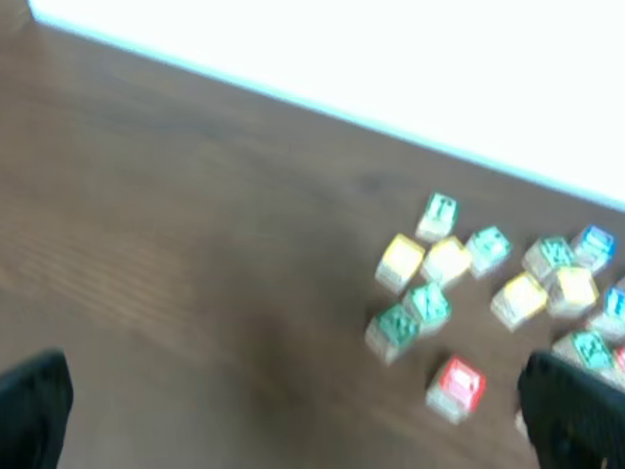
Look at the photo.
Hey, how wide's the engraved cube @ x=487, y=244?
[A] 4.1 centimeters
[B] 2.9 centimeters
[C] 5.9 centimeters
[A] 4.1 centimeters
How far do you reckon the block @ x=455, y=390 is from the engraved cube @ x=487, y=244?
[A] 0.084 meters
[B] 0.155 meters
[B] 0.155 meters
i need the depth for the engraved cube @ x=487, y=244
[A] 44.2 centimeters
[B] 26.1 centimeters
[A] 44.2 centimeters
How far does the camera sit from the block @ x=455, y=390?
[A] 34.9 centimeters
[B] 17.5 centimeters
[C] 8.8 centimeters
[A] 34.9 centimeters
